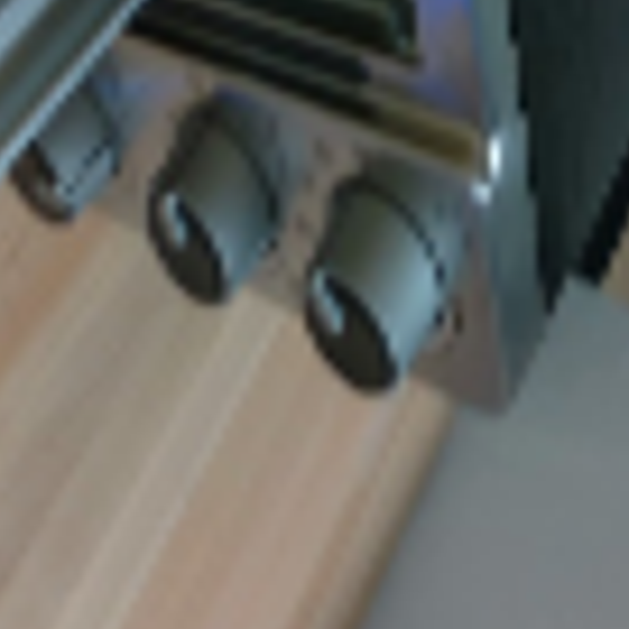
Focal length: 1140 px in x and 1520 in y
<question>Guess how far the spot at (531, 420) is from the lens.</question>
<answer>Approx. 72 centimeters</answer>
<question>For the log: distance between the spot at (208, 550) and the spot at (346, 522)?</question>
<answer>Approx. 12 centimeters</answer>
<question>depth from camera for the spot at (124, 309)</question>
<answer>Approx. 49 centimeters</answer>
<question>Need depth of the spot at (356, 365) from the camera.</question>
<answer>Approx. 30 centimeters</answer>
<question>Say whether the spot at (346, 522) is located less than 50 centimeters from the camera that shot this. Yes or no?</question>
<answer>No</answer>
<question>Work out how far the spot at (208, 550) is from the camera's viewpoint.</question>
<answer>Approx. 56 centimeters</answer>
